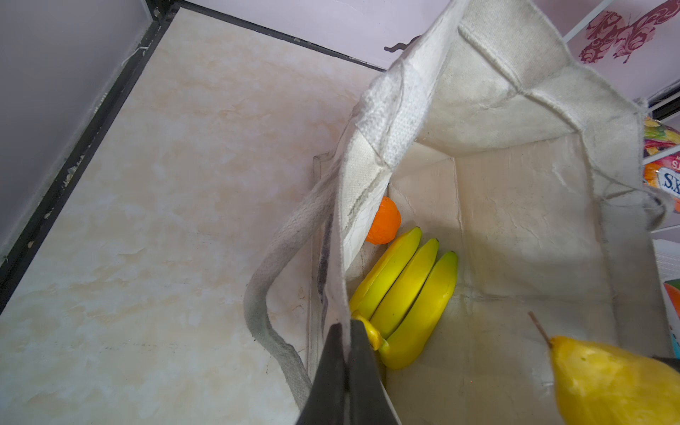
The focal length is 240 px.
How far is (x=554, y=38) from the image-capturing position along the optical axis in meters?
0.129

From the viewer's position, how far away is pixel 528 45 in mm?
136

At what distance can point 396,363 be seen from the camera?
26.2cm

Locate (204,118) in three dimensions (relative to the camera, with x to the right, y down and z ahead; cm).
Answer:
(-22.0, -12.7, 37.5)

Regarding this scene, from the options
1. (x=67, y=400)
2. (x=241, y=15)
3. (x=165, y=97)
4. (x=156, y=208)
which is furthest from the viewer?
(x=241, y=15)

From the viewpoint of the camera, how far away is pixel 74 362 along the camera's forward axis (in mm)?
235

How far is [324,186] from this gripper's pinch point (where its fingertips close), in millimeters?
59

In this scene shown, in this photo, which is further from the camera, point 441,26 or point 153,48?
point 153,48

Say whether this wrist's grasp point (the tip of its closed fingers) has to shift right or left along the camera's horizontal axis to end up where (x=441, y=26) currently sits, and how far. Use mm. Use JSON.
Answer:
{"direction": "right", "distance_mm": 48}

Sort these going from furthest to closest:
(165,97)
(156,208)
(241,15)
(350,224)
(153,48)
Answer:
(241,15) → (153,48) → (165,97) → (156,208) → (350,224)

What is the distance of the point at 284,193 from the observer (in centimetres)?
36.5

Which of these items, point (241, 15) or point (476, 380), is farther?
point (241, 15)

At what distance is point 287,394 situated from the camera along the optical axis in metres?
0.273

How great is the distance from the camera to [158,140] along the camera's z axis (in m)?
0.342

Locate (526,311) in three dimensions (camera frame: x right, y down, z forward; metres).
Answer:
(0.194, 0.107, 0.252)

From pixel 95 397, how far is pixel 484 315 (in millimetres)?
412

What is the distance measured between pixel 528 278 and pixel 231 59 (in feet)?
1.801

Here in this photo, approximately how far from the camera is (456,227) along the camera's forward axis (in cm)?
32.4

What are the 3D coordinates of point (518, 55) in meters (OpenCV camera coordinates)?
(0.105, -0.083, 0.142)

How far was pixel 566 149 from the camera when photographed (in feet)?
0.648

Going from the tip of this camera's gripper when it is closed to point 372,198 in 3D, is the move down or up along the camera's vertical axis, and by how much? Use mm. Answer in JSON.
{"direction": "up", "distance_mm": 53}

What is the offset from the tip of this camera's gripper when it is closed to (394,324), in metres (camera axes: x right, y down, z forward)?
(0.061, 0.081, 0.185)

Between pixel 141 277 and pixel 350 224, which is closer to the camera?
pixel 350 224

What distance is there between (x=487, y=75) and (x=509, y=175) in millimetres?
127

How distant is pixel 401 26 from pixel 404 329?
0.541 m

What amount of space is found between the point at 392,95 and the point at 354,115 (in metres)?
0.019

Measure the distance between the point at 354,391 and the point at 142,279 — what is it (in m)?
0.318
